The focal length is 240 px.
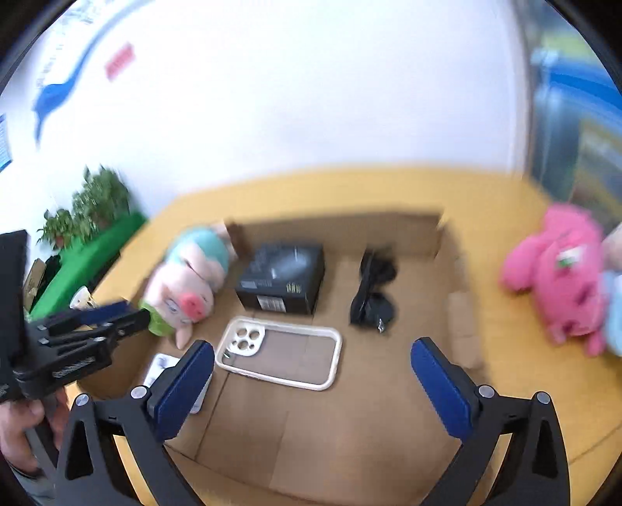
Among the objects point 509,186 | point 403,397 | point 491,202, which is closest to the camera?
point 403,397

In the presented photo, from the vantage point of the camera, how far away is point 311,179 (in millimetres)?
689

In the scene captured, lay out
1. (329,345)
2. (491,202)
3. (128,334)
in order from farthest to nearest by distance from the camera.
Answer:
(491,202) → (329,345) → (128,334)

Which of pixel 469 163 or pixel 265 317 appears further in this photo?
pixel 469 163

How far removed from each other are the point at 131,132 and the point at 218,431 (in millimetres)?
1162

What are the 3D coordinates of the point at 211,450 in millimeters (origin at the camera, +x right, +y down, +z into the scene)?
(-105, 189, 182)

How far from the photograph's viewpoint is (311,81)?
54.0 centimetres

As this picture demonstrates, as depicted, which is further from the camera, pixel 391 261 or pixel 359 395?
pixel 391 261

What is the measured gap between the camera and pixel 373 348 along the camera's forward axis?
0.816ft

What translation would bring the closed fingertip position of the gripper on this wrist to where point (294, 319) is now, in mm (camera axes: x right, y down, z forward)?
(-23, 27, 173)

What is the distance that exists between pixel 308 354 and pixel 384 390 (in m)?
0.095

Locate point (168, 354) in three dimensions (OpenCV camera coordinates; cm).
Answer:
(-20.7, 12.1, 28.6)

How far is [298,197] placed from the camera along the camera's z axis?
59.8 cm

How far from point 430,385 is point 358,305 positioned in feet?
0.627

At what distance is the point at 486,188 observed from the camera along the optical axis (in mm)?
501

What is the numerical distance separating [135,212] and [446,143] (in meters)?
1.435

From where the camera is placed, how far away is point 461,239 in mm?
365

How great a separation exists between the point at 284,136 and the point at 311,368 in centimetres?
69.6

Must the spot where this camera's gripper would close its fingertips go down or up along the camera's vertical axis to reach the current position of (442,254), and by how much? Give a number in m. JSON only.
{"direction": "up", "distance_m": 0.057}

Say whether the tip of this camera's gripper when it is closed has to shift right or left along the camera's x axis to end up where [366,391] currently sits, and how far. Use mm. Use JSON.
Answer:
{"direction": "right", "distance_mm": 54}

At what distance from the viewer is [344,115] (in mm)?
600

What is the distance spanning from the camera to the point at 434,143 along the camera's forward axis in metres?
0.593

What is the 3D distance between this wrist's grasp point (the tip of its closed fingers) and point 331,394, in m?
0.127

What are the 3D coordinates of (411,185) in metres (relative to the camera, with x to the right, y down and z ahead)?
(0.261, -0.221, 0.558)

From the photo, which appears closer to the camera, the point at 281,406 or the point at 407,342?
the point at 281,406

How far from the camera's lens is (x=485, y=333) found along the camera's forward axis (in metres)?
0.229

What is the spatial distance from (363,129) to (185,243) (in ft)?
1.970
